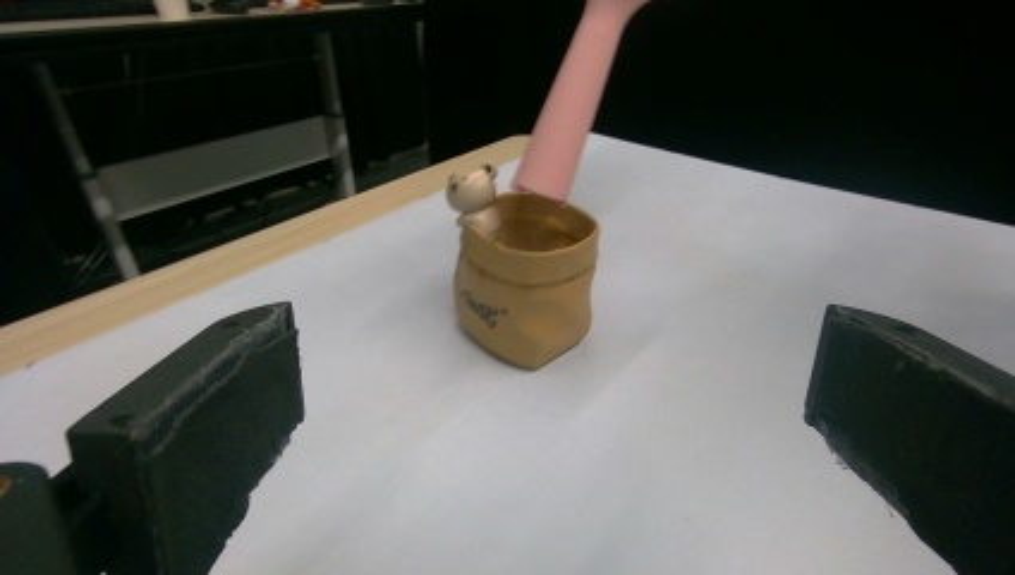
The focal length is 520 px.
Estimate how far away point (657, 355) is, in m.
0.314
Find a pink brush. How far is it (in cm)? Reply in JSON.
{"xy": [546, 168], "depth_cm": 25.4}
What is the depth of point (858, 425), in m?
0.071
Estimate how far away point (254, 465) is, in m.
0.074
